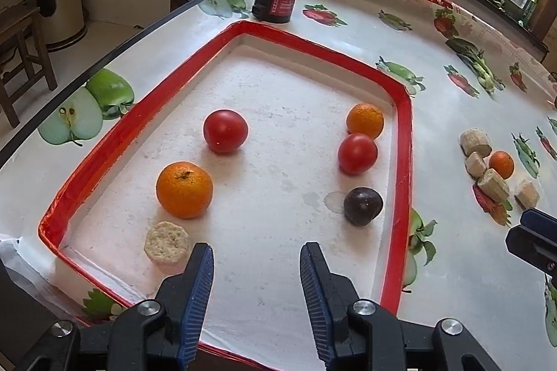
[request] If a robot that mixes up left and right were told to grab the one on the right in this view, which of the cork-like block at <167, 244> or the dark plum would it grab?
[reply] the cork-like block
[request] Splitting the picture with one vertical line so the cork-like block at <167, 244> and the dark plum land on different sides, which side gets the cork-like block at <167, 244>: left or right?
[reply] left
